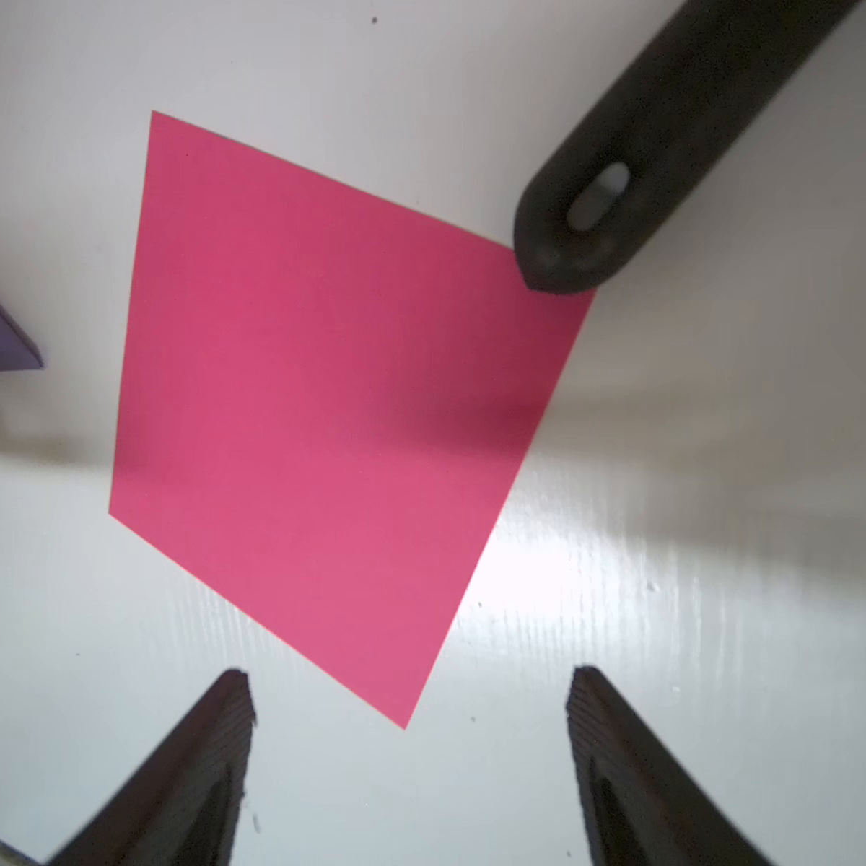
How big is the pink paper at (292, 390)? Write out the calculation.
Real size ≈ 13.7 cm
Opposite edges: (209, 585), (376, 198)
Size in the image = sqrt((376 - 209)^2 + (585 - 198)^2) = 421 px
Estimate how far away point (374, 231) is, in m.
0.13
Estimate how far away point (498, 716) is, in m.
0.15
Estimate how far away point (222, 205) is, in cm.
14.3
